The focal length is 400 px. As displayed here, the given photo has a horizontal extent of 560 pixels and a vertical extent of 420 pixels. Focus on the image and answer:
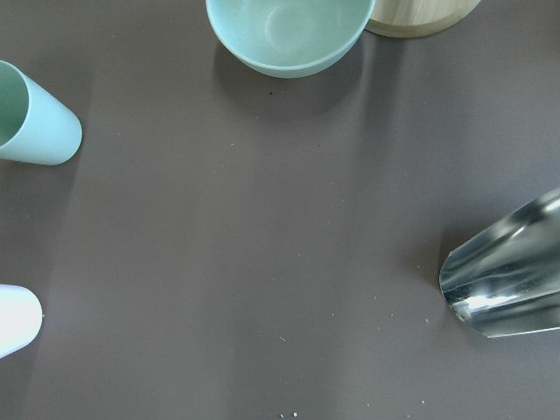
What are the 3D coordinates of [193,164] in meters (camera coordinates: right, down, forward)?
(-0.080, -0.040, 0.369)

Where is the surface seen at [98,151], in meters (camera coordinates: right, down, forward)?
(-0.173, -0.054, 0.383)

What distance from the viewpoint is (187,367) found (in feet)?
1.138

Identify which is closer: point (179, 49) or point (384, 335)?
point (384, 335)

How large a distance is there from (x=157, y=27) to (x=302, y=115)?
0.553 feet

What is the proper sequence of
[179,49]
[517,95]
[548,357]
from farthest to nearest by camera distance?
[179,49] → [517,95] → [548,357]

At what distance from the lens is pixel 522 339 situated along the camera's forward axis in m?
0.317

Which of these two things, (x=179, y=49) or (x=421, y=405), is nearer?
(x=421, y=405)

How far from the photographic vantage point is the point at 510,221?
309mm

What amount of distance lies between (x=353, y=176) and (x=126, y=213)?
0.684 ft

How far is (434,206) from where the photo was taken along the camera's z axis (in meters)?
0.338

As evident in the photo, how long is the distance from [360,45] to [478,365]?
0.287m

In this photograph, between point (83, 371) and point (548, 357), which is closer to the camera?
point (548, 357)

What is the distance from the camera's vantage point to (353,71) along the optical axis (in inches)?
14.21

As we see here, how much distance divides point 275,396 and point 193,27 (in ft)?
1.121

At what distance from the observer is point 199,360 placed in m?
0.347

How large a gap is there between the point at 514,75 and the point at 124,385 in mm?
428

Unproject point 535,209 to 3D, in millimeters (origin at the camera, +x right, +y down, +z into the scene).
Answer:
(192, 1, 304)

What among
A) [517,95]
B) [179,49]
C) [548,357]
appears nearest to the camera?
[548,357]

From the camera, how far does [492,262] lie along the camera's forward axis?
1.022 feet

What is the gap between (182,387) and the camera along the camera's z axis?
346 mm

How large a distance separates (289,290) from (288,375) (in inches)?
2.73

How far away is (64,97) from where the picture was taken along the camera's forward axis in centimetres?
39.5
